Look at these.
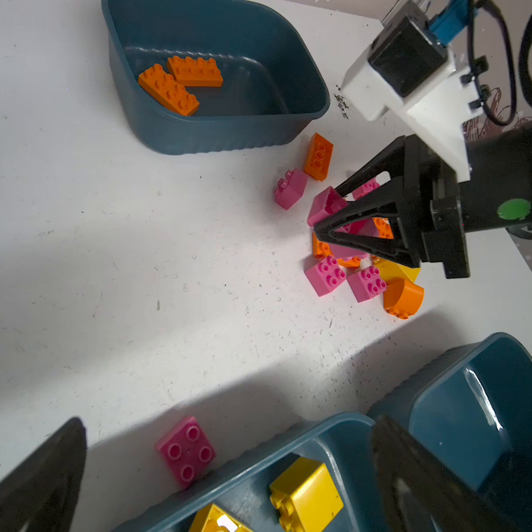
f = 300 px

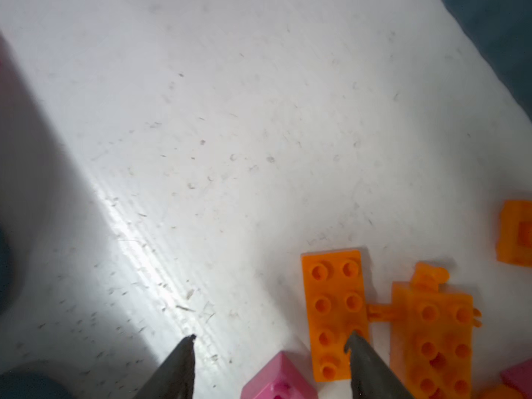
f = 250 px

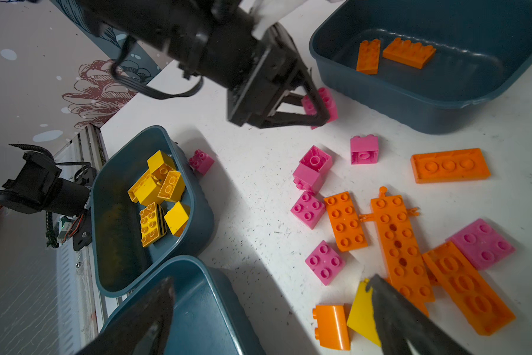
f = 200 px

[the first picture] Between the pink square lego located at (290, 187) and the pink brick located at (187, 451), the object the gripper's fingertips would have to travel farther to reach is the pink square lego.
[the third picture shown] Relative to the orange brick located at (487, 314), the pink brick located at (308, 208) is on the left in the image.
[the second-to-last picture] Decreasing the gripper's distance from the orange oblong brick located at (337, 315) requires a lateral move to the right.
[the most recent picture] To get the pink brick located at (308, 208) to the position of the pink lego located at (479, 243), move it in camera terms 14.2 cm to the right, 1.8 cm down and 6.9 cm back.
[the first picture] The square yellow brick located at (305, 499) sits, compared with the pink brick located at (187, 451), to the right in the photo.
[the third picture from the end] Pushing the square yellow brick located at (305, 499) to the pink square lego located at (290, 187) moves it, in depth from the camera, farther
